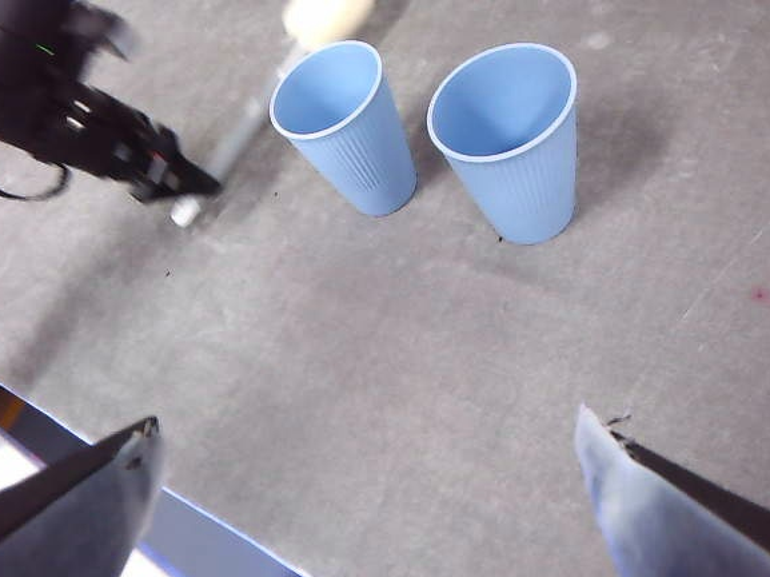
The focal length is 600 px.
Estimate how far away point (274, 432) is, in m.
0.428
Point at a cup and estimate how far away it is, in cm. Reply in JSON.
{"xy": [502, 126], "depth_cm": 39.1}
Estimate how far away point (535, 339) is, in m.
0.379
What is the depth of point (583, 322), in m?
0.371
